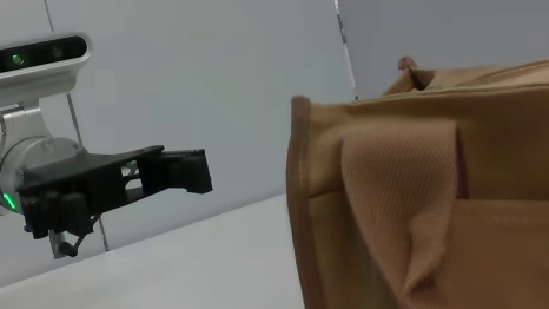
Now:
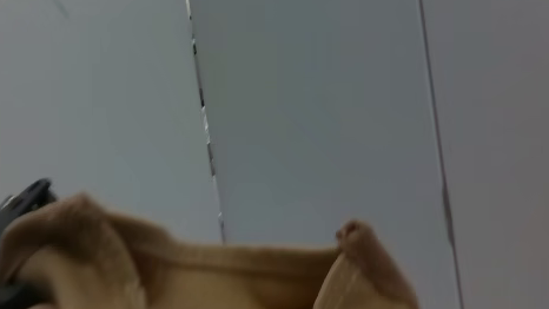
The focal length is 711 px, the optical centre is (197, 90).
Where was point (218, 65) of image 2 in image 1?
out of view
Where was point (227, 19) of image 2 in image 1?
out of view
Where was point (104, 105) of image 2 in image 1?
out of view
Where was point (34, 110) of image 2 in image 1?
[192, 2]
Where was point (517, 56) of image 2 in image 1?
out of view
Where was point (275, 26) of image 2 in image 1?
out of view
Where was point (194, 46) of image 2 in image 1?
out of view
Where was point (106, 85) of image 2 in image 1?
out of view
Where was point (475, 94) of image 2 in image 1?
out of view
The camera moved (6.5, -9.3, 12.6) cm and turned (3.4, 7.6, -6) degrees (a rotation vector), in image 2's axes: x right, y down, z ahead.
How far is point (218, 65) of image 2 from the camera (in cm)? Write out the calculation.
In image 1: out of view, so can't triangulate
Estimated depth ≈ 87.7 cm
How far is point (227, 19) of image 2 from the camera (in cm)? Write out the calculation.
In image 1: out of view, so can't triangulate
Estimated depth ≈ 84.1 cm
